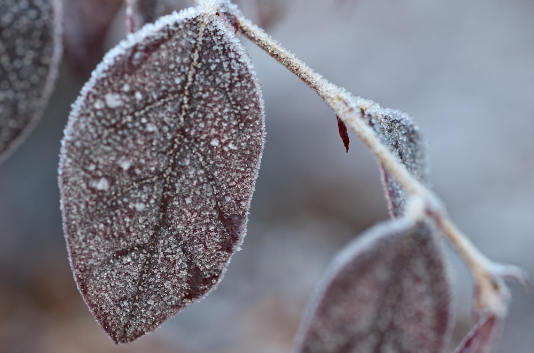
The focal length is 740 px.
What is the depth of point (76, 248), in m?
0.091
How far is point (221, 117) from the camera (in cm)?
9.5
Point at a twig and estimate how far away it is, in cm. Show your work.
Position in the image: (353, 119)
Opposite edges: (237, 10), (507, 303)
Size in pixels = √((507 - 237)² + (303 - 10)²) = 398 px
Actual size ≈ 4.6 cm
Distance from the camera = focal length · actual size / size in pixels = 740 · 4.6 / 398 = 8.6 cm
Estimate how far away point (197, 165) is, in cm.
9.5
